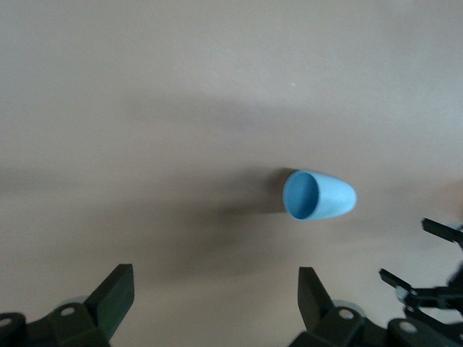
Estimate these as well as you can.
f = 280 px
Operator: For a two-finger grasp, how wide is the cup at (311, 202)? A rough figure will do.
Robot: Roughly 7 cm.
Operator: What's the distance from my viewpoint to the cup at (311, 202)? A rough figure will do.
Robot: That's 46 cm.
